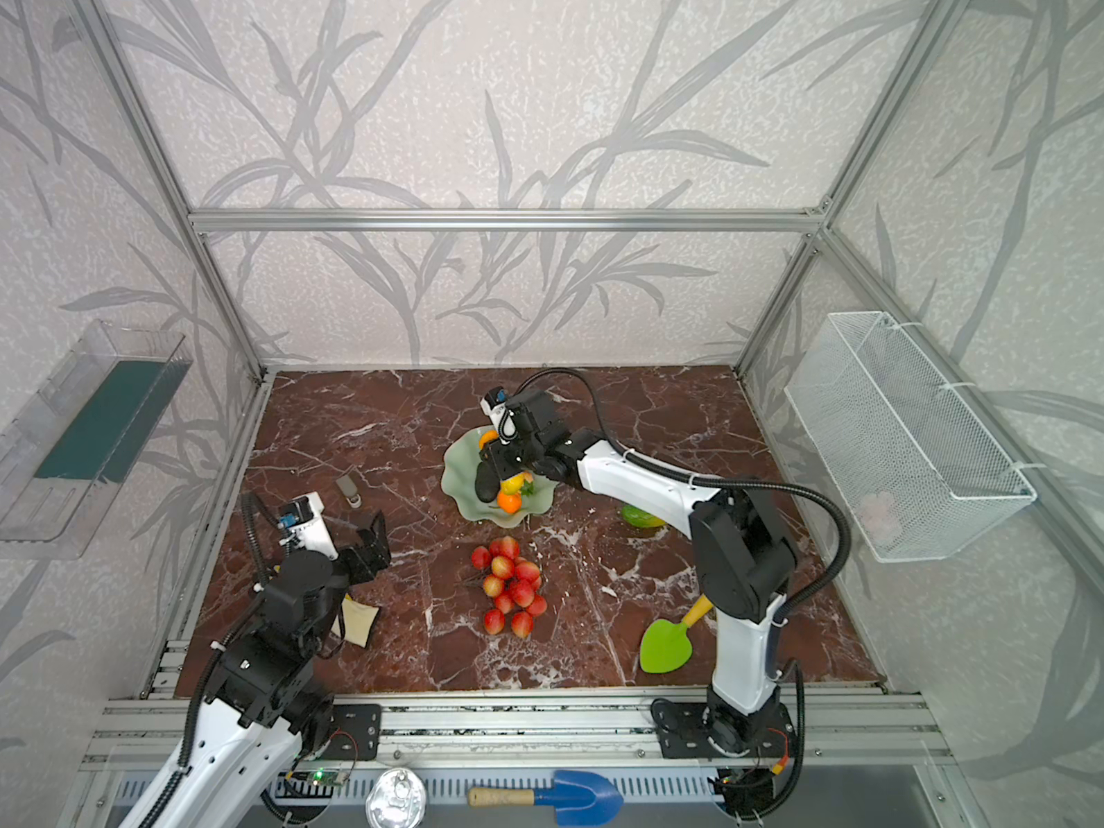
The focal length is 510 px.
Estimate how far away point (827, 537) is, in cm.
100.2
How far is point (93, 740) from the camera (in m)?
0.755
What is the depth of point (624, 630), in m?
0.855
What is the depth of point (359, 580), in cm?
68.7
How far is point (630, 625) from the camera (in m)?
0.861
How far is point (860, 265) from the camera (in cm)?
88.9
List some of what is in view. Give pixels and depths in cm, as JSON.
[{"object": "green toy spatula yellow handle", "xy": [666, 647], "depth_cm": 83.4}, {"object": "small grey block", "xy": [349, 489], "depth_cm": 98.6}, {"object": "blue toy shovel wooden handle", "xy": [576, 799], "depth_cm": 70.6}, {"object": "silver metal can top", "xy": [396, 797], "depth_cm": 66.1}]
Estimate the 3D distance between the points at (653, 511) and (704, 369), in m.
0.777
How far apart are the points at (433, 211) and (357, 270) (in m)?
0.214
